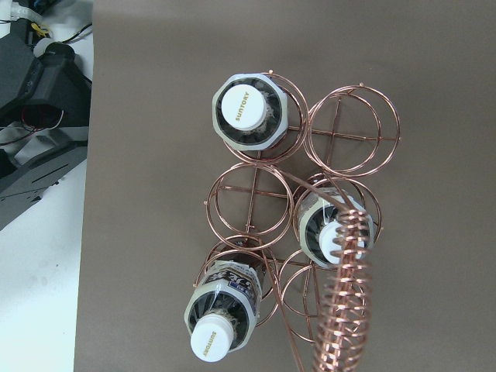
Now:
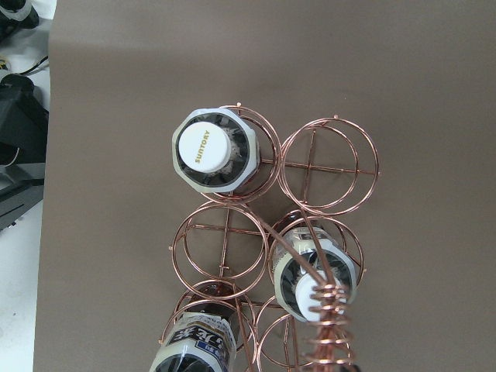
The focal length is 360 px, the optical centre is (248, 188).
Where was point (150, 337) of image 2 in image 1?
[182, 287]
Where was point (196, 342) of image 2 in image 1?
[228, 282]
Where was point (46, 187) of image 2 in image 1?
[90, 147]
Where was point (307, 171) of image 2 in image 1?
[331, 138]
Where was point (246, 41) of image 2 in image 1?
[277, 12]
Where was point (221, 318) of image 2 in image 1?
[249, 266]
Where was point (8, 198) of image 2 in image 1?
[57, 156]
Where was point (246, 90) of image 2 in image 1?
[276, 59]
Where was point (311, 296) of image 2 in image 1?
[333, 239]
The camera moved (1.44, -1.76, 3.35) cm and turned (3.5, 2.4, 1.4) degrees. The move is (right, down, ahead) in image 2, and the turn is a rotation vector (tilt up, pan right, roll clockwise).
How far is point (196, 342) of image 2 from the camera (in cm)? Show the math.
In image 1: (228, 282)
Lens distortion: small
Without the rotation = (228, 282) rotated by (-3.5, -2.4, -1.4) degrees = (215, 307)
Parallax in y = 307 - 342 = -35 px
Pixels from centre = 307 - 188 = 119 px
Depth = (focal length * move down - pixels from centre * move ahead) / parallax = (360 * (-1.76) - 119 * 3.35) / (-35) = (-633.6 - 398.65) / (-35) = -1032.25 / (-35) = 29.5 cm
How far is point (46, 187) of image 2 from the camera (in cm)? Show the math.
In image 1: (90, 147)
Lens distortion: small
Without the rotation = (90, 147) rotated by (-3.5, -2.4, -1.4) degrees = (72, 173)
Parallax in x = 72 - 46 = 26 px
Pixels from centre = 72 - 248 = -176 px
Depth = (focal length * move right - pixels from centre * move ahead) / parallax = (360 * 1.44 - (-176) * 3.35) / 26 = (518.4 - (-589.6)) / 26 = 1108 / 26 = 42.6 cm
